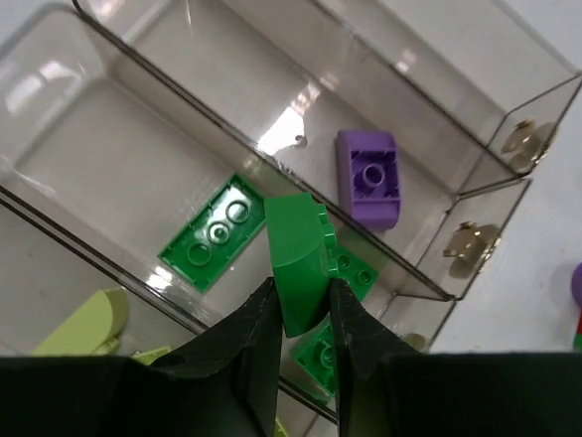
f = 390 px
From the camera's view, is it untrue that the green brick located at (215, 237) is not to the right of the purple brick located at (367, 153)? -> no
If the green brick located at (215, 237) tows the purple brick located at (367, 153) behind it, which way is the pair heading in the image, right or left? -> left
